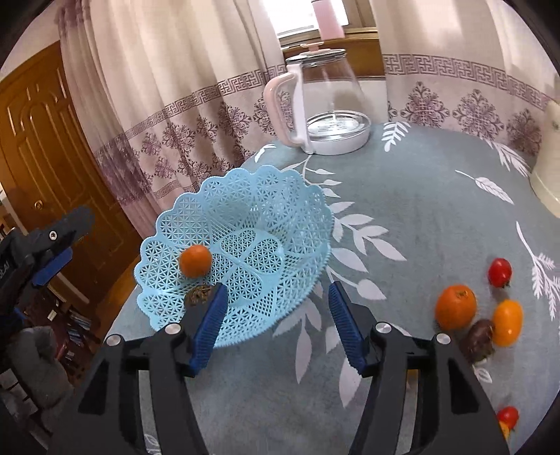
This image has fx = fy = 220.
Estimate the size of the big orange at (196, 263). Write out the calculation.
Physical size ≈ 3.4 cm
Endpoints: (188, 247), (202, 275)
Apparent size = √((202 − 188)² + (275 − 247)²) = 31 px
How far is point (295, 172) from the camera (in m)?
0.23
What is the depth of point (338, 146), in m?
0.35
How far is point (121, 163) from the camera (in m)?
1.04
